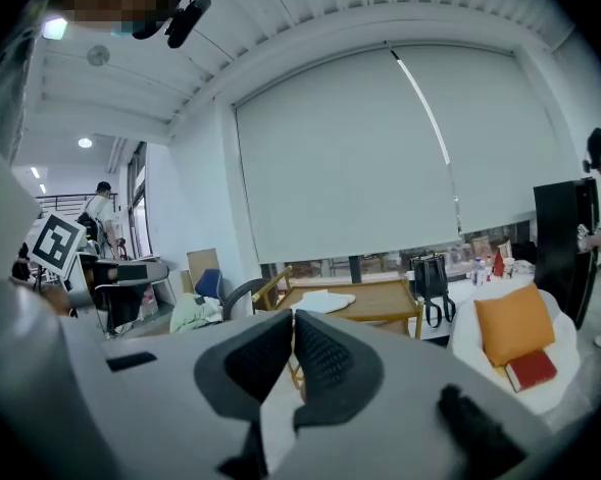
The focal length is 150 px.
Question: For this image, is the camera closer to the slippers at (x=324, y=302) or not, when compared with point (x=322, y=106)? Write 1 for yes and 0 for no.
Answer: 1

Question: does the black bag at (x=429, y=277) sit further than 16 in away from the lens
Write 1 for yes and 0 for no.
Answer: 1

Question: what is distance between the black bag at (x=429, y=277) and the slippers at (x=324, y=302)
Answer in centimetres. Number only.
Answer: 78.2

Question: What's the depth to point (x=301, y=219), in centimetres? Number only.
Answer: 129.8

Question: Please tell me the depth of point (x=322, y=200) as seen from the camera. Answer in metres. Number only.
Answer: 1.208

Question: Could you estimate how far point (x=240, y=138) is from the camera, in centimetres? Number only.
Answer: 142.5

